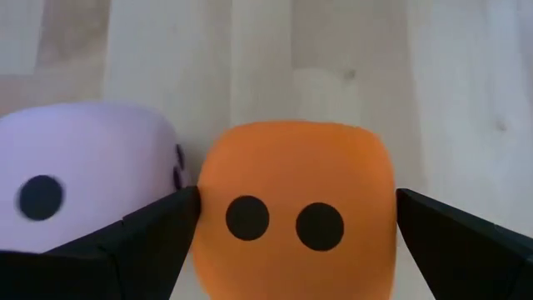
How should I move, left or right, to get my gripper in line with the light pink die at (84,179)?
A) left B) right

A)

